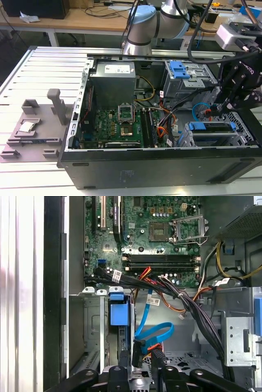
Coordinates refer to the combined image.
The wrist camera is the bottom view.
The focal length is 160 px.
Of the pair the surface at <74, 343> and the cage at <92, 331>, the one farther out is the cage at <92, 331>.
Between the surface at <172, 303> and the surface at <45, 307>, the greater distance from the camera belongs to the surface at <172, 303>.
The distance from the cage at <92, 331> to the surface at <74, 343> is 8.3 centimeters.
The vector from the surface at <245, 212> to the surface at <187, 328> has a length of 23.3 centimeters.
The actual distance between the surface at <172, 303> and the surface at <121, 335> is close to 18.4 centimeters.
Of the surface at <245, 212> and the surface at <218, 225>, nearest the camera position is the surface at <245, 212>.
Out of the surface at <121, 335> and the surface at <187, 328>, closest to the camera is the surface at <121, 335>.
